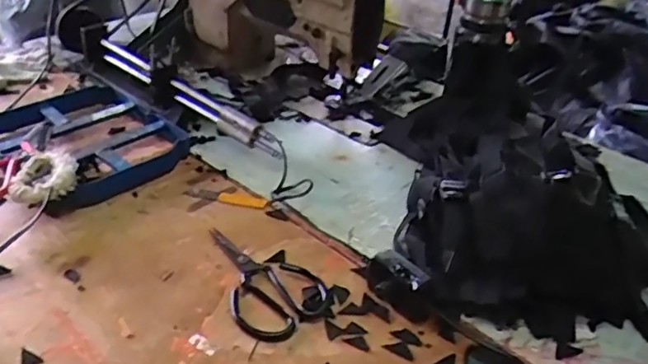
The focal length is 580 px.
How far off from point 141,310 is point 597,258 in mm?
499

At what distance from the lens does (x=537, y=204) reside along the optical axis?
24.97 inches

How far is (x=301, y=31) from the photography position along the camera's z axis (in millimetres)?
927

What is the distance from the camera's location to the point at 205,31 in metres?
1.057

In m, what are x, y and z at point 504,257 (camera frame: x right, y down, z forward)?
(0.195, 0.081, 0.626)

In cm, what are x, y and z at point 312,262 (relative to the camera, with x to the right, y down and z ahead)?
(-1.3, 9.5, 68.3)

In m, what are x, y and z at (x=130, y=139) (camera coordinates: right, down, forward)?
(-0.276, -0.061, 0.826)

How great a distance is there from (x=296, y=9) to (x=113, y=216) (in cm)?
42.0

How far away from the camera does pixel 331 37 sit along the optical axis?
2.897ft

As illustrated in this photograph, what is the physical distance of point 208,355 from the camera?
57.4 centimetres

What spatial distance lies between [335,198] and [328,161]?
6.8 cm

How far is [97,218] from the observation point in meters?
0.722

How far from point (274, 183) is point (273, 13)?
313 mm

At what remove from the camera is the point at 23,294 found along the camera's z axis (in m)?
0.621

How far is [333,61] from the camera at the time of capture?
0.901m

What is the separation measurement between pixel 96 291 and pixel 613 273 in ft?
1.871

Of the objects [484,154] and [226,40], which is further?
[226,40]

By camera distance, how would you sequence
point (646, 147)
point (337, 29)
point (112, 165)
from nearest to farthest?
point (112, 165) → point (337, 29) → point (646, 147)

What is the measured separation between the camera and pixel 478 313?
61.3 centimetres

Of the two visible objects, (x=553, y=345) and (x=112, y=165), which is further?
(x=112, y=165)

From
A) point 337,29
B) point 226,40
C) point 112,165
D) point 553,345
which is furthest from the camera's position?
point 226,40

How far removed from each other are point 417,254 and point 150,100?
20.34 inches

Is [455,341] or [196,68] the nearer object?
[455,341]
